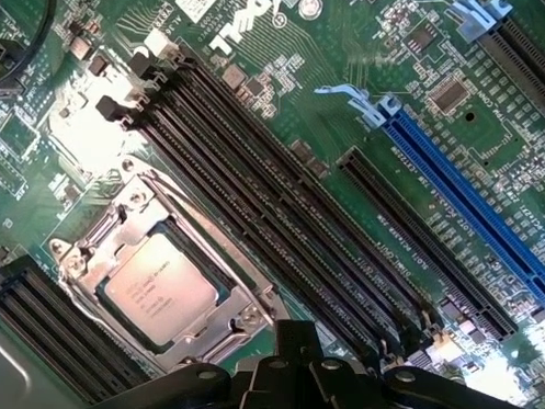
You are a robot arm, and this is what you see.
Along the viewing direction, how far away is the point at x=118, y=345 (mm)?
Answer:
206
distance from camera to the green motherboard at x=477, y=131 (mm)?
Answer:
153
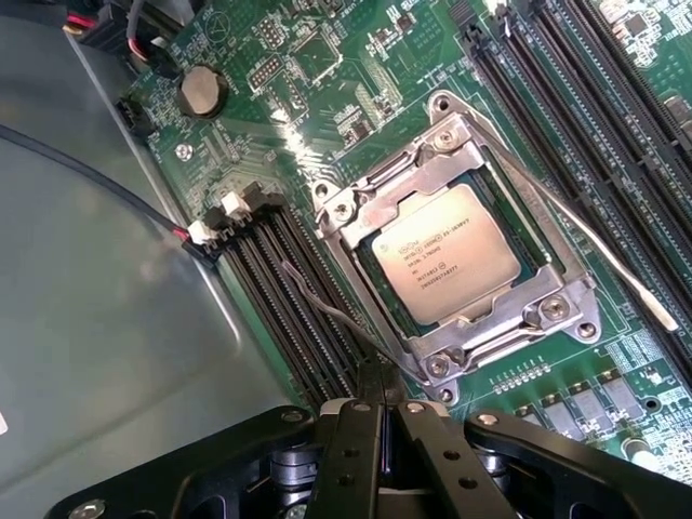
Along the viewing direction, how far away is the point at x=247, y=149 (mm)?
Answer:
182
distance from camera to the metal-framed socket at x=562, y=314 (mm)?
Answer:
142
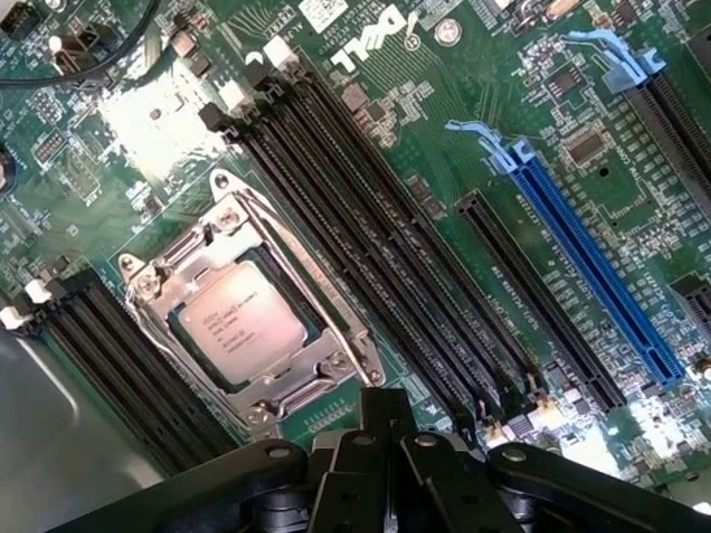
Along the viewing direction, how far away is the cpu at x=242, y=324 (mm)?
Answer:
196
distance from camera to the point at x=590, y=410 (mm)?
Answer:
188
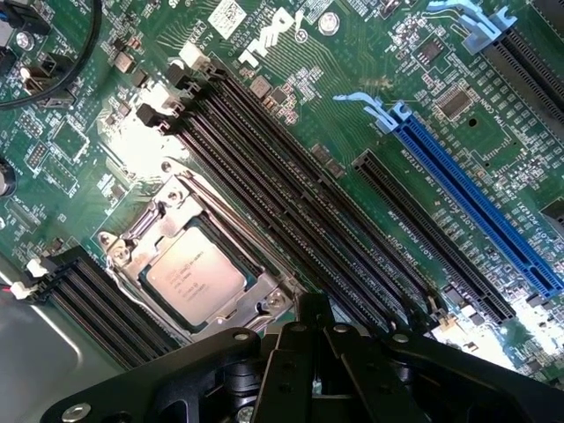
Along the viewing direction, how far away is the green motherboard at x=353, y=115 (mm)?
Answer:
140
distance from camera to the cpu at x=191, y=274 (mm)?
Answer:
168
